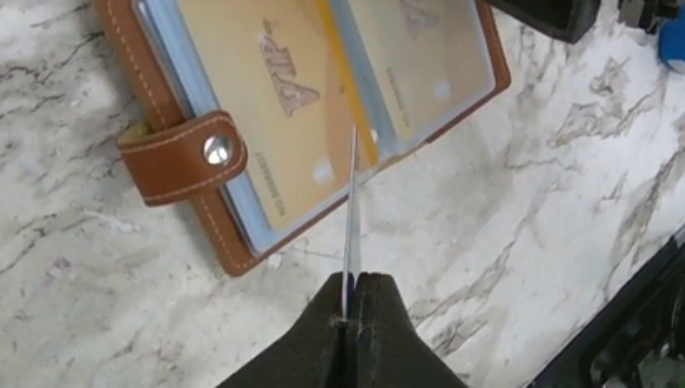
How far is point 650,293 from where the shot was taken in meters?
0.424

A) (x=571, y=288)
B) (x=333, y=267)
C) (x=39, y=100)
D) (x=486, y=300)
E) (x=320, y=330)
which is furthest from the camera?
(x=571, y=288)

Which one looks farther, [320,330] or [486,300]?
[486,300]

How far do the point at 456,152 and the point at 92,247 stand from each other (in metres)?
0.159

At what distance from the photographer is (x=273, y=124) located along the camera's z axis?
0.813 feet

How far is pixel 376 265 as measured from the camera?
303mm

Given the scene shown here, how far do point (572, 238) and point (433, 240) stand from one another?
0.102 metres

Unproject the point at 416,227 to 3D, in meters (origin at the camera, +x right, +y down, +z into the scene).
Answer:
(0.033, 0.014, 0.311)

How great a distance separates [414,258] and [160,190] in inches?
5.21

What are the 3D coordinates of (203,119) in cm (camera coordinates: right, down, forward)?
(-4.1, -2.2, 21.9)

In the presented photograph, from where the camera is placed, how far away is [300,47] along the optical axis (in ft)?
0.822

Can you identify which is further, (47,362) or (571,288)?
(571,288)

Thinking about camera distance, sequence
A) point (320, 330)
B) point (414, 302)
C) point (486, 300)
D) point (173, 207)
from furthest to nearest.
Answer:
point (486, 300)
point (414, 302)
point (173, 207)
point (320, 330)

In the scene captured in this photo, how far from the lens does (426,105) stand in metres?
0.290

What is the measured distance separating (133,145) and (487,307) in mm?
199

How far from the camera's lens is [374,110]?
27.5 centimetres

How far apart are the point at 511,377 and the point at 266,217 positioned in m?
0.186

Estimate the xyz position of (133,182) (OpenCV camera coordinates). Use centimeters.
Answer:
(-6.7, -0.4, 23.7)

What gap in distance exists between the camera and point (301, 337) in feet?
0.348

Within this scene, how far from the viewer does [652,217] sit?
1.383 ft

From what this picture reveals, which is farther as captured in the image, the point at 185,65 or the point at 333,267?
the point at 333,267

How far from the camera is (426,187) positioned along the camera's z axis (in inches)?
12.24

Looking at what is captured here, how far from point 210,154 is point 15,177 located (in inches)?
2.23
